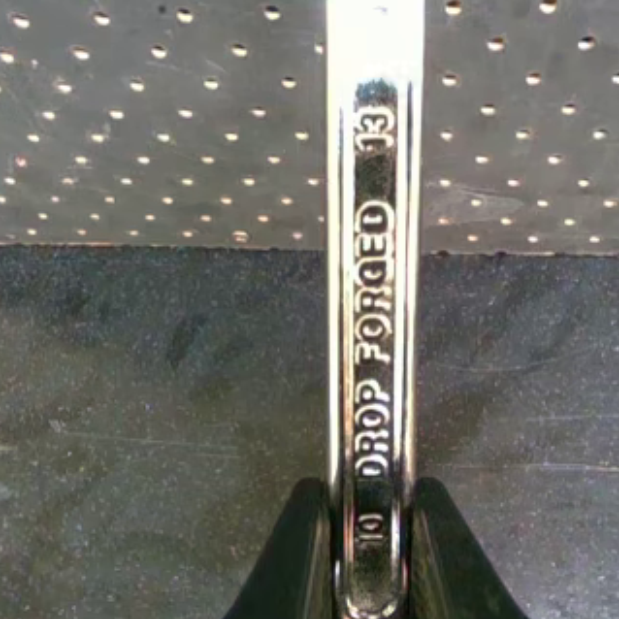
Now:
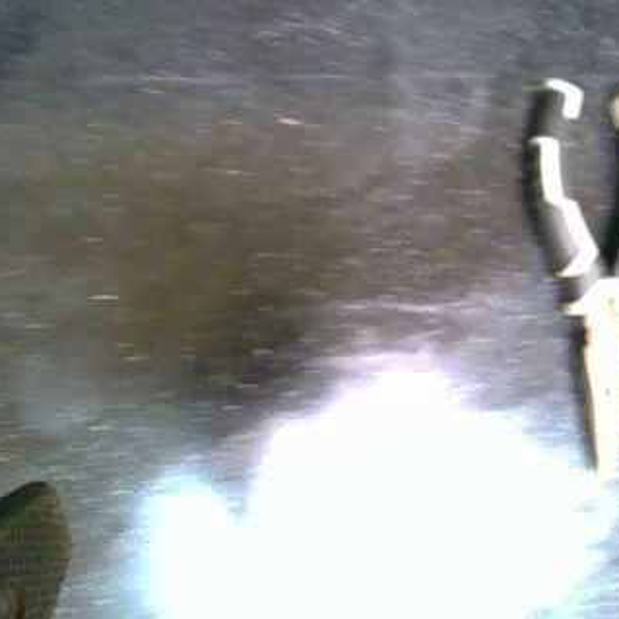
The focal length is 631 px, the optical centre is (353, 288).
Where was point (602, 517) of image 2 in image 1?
out of view
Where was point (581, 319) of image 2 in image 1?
out of view
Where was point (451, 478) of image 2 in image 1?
out of view
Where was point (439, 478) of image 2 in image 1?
out of view
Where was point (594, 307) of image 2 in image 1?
out of view
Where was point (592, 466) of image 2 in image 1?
out of view
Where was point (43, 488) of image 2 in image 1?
on the gripper
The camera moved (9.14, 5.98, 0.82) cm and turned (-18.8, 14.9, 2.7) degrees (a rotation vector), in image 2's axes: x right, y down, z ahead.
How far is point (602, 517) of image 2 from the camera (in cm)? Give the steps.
In image 1: out of view, so can't triangulate
Depth by eye ≈ 26.8 cm
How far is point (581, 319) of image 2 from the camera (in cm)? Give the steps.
In image 1: out of view, so can't triangulate
Depth by eye ≈ 27.3 cm
